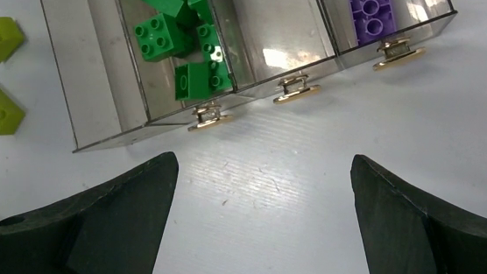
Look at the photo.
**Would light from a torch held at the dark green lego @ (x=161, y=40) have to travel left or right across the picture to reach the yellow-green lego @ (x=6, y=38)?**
Left.

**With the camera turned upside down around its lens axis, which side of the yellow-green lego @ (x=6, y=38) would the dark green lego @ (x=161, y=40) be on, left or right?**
Left.

